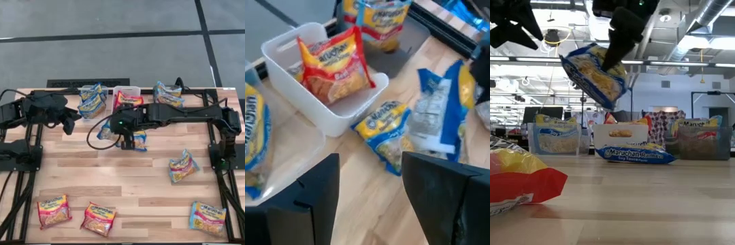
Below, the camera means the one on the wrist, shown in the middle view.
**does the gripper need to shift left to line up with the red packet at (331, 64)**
Yes

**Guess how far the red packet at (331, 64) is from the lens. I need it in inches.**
14.5 inches

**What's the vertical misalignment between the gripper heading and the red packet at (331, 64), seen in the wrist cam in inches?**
1.0 inches up

